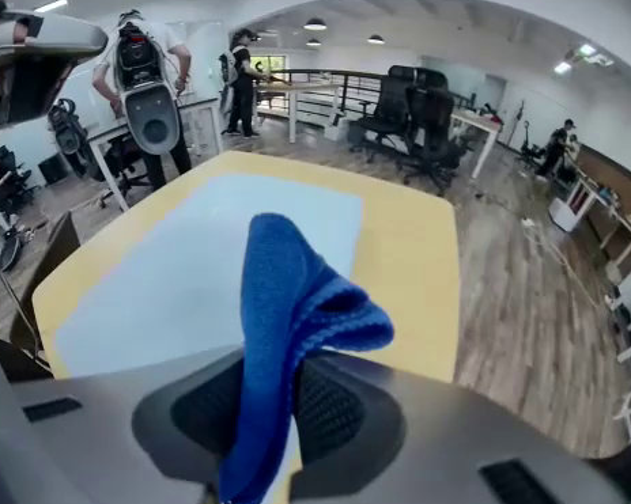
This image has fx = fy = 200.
> Compute the depth difference, the point at column 395, row 83 minus the point at column 109, row 137. Answer in metres.
1.12
> What's nearer the camera in this picture, the point at column 279, row 150 or the point at column 423, row 121?
point at column 423, row 121
> the camera and the point at column 358, row 166 less than 1 m apart?
nope
> From this vantage point, how far off is the point at column 392, row 143 (metres)?
2.47
> Report the depth value at the point at column 225, row 167. Answer in metres.
0.47
> Let me check the distance from the point at column 423, row 121 to the point at column 225, row 167. Answer in metres.
1.89
